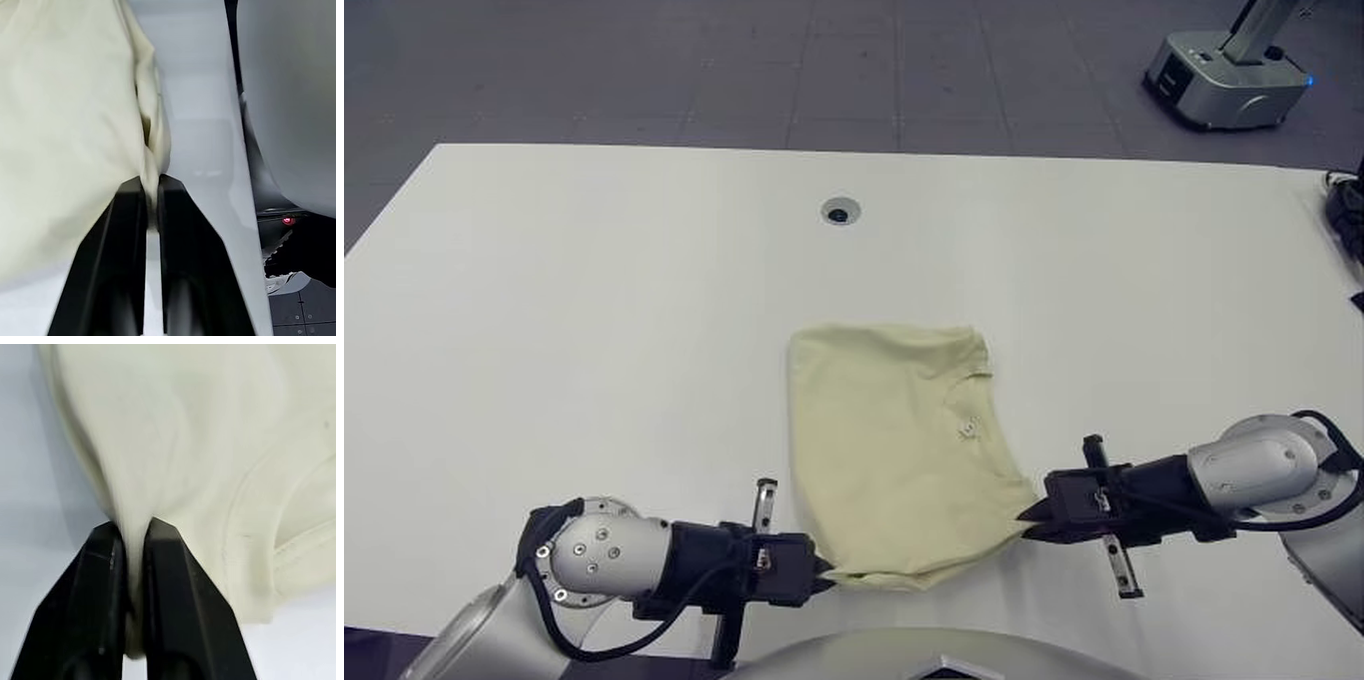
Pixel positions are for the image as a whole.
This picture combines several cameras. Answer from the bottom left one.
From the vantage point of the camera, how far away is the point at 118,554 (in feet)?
0.23

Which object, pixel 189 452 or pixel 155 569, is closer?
pixel 155 569

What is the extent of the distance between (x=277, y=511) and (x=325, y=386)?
0.204 feet

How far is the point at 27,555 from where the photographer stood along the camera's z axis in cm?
11.4

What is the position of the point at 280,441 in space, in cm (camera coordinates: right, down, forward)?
(4.7, -3.0, 12.4)

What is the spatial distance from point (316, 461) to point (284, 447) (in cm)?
1.5

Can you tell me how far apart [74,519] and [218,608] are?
0.07m

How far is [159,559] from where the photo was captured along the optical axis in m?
0.07

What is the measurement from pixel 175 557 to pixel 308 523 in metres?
0.08

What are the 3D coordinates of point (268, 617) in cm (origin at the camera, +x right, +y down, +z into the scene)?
(4.0, 4.3, 12.2)

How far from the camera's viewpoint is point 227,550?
0.370 ft

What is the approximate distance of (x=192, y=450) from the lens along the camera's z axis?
0.11 m

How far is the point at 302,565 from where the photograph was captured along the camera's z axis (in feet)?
0.40

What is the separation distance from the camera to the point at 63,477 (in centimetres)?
11.4

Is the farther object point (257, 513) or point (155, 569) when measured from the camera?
point (257, 513)

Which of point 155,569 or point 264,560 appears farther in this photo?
point 264,560

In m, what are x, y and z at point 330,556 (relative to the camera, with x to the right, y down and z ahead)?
(0.066, 0.018, 0.126)

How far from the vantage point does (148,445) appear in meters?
0.10

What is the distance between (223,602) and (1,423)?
0.11 metres

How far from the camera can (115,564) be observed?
0.07 meters

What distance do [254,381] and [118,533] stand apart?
91mm
